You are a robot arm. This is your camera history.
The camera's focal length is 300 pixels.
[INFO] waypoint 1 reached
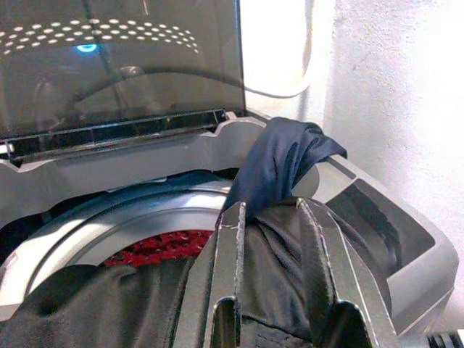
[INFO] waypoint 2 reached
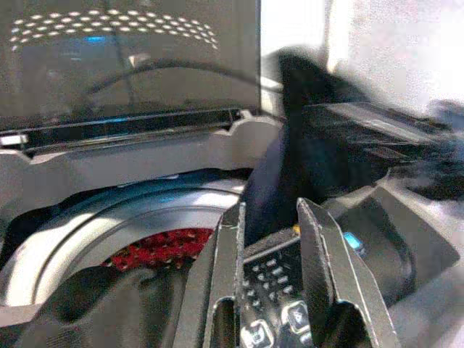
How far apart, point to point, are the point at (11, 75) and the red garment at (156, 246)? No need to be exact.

37 centimetres.

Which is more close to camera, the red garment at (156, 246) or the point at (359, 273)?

The point at (359, 273).

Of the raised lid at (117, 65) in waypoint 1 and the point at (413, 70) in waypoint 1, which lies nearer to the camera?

The raised lid at (117, 65) in waypoint 1.

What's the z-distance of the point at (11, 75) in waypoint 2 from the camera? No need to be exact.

37 centimetres.

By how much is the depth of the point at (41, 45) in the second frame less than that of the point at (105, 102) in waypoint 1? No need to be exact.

7 centimetres.

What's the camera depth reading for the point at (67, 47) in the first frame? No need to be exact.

40 centimetres.

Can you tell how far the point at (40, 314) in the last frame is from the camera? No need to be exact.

17 centimetres.

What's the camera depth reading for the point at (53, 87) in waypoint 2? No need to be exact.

40 centimetres.

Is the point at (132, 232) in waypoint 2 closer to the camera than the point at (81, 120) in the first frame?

No.

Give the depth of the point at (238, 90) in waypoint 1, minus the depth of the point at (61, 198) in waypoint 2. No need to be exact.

10 centimetres.

